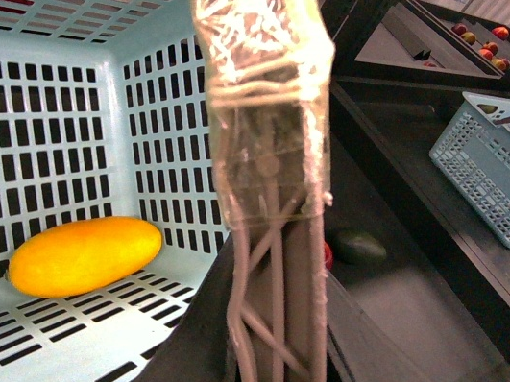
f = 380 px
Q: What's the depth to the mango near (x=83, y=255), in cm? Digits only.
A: 29.0
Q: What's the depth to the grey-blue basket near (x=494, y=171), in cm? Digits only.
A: 96.7
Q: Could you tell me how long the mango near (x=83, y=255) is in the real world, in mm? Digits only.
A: 120
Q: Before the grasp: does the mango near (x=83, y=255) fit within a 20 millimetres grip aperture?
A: No
